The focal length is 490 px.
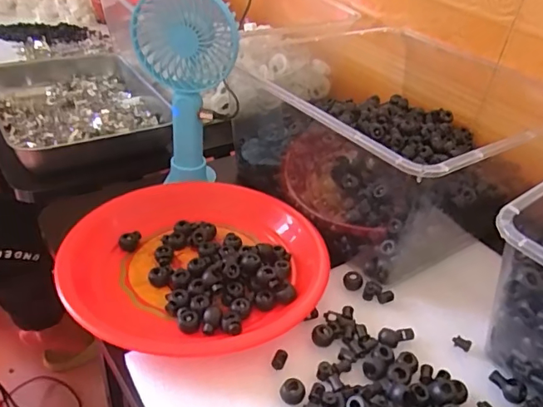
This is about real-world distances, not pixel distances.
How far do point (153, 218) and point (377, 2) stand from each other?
1.441 ft

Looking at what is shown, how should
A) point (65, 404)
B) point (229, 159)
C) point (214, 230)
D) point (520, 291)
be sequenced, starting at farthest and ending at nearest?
1. point (65, 404)
2. point (229, 159)
3. point (214, 230)
4. point (520, 291)

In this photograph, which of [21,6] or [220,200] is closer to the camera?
[220,200]

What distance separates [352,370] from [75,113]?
0.51m

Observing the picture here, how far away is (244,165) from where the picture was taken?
1.956 ft

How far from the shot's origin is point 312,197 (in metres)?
0.49

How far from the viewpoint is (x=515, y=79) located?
564 mm

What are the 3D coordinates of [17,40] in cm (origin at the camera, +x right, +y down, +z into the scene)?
(-42.7, -27.5, 83.9)

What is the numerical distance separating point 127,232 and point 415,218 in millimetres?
276

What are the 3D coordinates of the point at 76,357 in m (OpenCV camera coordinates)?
(-0.465, 0.369, 1.187)

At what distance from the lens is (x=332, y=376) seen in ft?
1.19

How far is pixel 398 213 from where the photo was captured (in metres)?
0.47

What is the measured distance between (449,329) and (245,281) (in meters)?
0.18

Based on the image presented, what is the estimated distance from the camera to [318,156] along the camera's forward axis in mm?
524

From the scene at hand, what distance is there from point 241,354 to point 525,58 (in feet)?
1.47

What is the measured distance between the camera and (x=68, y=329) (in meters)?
1.14

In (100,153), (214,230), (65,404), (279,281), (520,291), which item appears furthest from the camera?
(65,404)

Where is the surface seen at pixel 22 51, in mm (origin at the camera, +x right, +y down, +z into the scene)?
(-412, -252, 821)

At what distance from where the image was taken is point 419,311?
438 mm

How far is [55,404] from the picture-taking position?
1.13 metres

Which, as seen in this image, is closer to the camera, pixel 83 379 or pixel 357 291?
pixel 357 291

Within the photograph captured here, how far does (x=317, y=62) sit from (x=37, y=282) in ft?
2.02

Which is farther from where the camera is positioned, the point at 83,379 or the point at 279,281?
the point at 83,379
